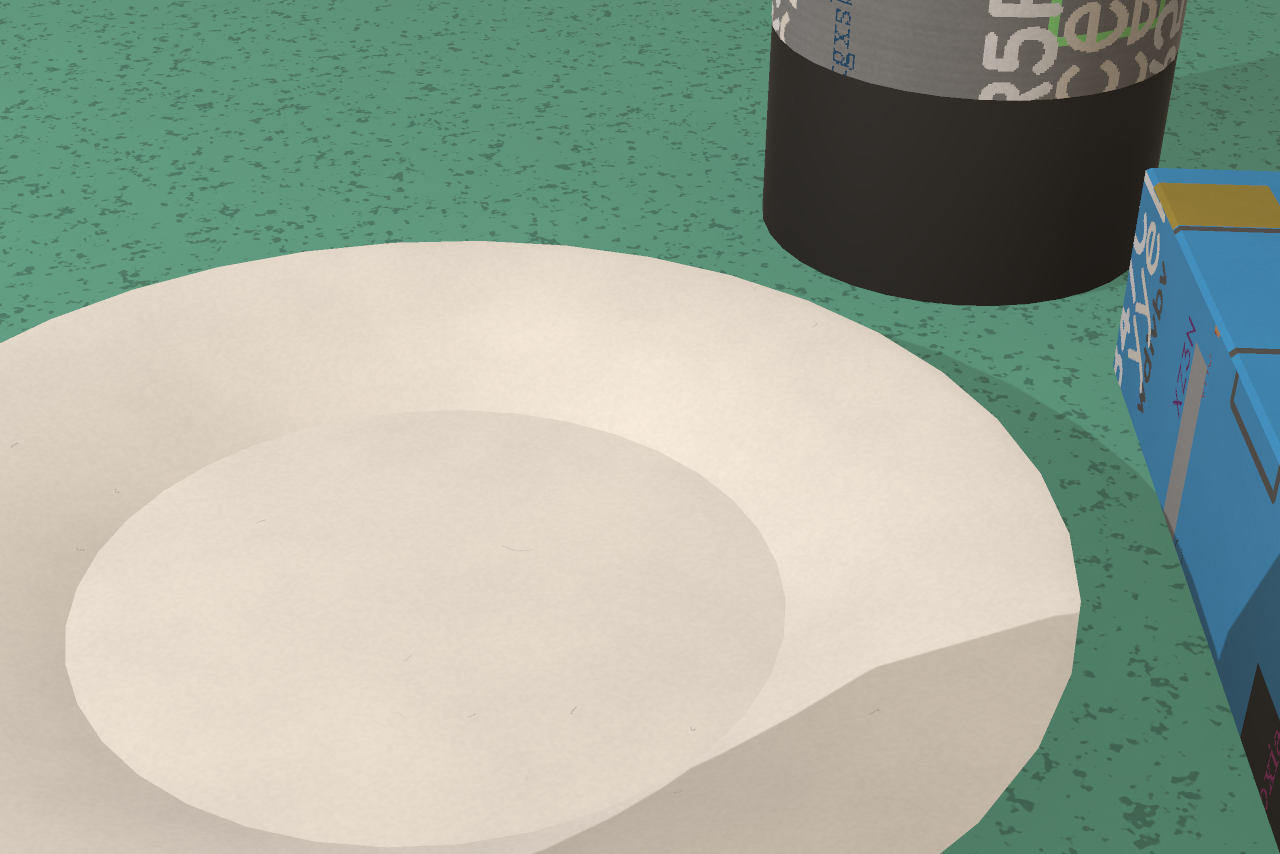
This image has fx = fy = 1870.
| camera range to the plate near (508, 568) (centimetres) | 26.6 |
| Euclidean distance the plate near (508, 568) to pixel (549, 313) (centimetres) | 6.2 |
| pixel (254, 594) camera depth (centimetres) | 26.0 |
